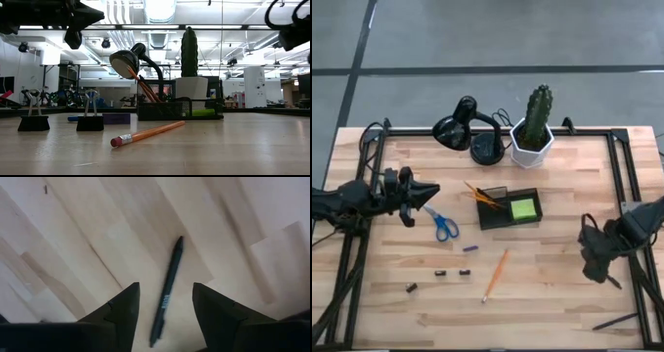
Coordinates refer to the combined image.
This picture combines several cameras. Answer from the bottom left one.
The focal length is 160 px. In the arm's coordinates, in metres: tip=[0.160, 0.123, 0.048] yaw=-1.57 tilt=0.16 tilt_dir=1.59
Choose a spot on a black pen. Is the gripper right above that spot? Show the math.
Black pen: at (166, 291)
Going straight down, the gripper lands at: (173, 261)
Error right in the picture ≈ -0.005 m
Error up in the picture ≈ -0.035 m
Picture right, in the arm's axes = (cos(yaw), sin(yaw)) = (cos(-1.57), sin(-1.57)) = (0.001, -1.000)
Picture up, in the arm's axes = (-sin(yaw), cos(yaw)) = (1.000, 0.001)
Move = error right × picture right + error up × picture up = -0.005 × (0.001, -1.000) + (-0.035) × (1.000, 0.001) = (-0.035, 0.005) m
New position = tip + move = (0.160, 0.123) + (-0.035, 0.005) = (0.125, 0.128) m
Length of the move = √((-0.035)² + 0.005²) = 0.035 m
Lined up (within 0.02 m)? 0.035 ≥ 0.02, so no
